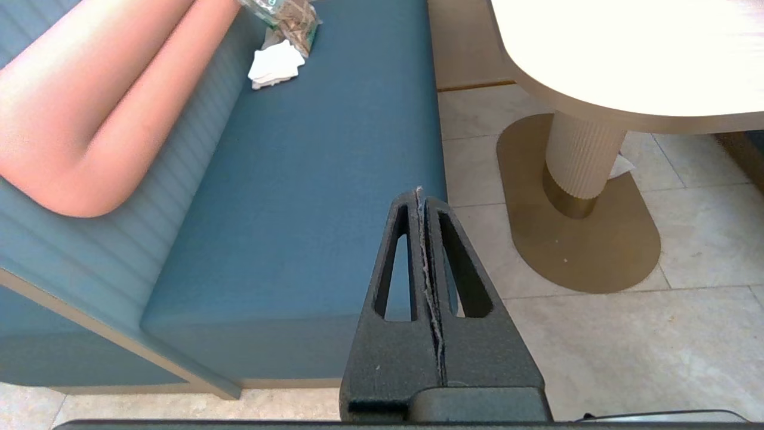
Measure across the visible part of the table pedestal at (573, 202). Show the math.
Real size ≈ 44.9 cm
Opposite edges: (510, 224), (634, 183)
Size in the image = √((634 - 510)² + (224 - 183)²) = 131 px
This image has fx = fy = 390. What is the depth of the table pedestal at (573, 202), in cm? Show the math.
Distance = focal length × real size / size in the image = 390 × 44.9 / 131 = 133.7 cm
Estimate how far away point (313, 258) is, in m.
0.659
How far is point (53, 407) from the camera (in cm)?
106.3
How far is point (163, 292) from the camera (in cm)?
67.7
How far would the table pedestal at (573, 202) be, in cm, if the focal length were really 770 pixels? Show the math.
Distance = focal length × real size / size in the image = 770 × 44.9 / 131 = 263.9 cm
